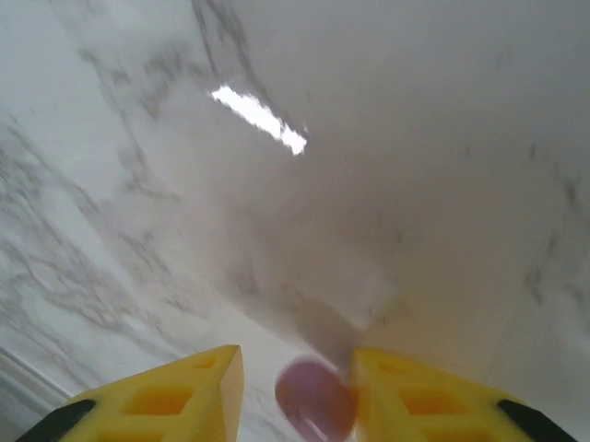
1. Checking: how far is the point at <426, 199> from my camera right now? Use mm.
approx. 63 millimeters
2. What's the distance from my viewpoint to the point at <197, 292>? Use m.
approx. 0.10 meters
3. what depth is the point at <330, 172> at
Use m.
approx. 0.07 meters
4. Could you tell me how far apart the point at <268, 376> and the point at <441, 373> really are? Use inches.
approx. 2 inches
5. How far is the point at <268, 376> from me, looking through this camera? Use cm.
approx. 11 centimeters
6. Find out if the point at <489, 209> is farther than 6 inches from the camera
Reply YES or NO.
NO
